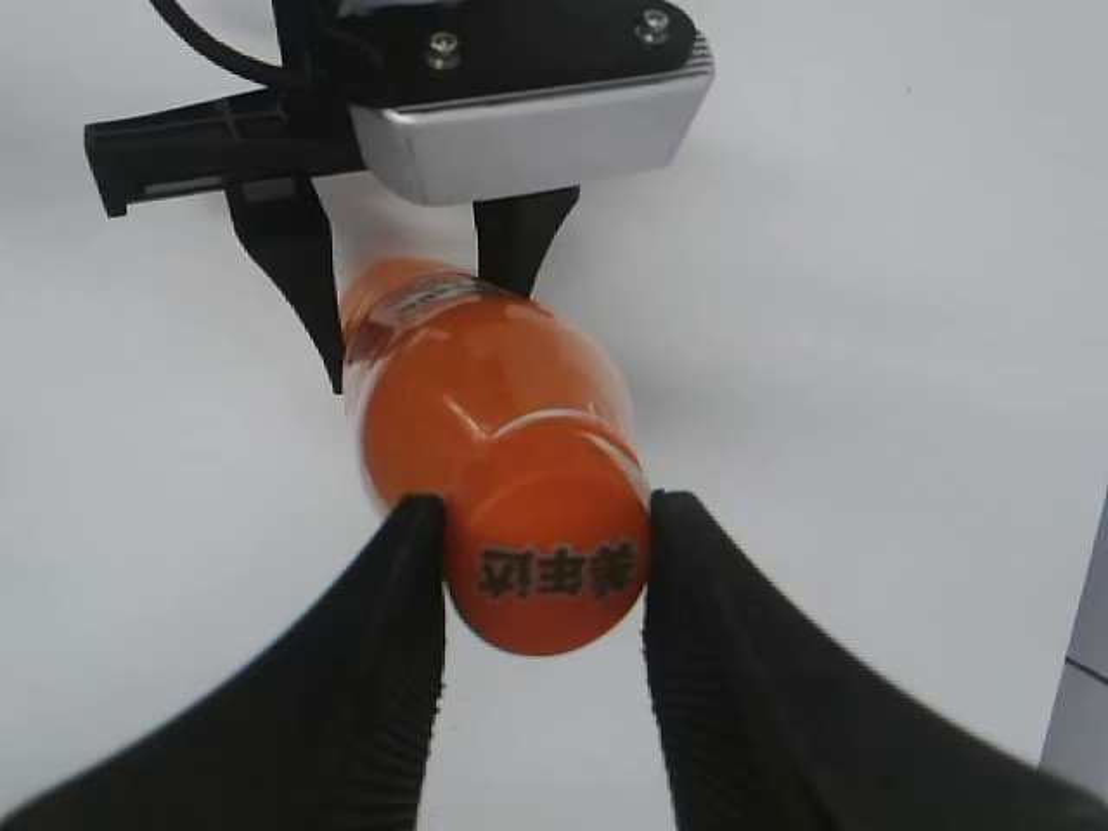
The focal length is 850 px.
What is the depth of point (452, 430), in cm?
14.4
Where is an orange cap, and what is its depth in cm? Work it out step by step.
Location: (547, 532)
Endpoints: (547, 418), (547, 655)
Span in the image = 655 - 418 = 237 px
Physical span ~ 3.3 cm
Depth = focal length * physical span / span in the image = 850 * 3.3 / 237 = 11.8 cm
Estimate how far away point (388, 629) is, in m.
0.085
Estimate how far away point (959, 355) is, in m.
0.424
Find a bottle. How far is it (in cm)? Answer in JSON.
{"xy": [487, 407], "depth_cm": 14.4}
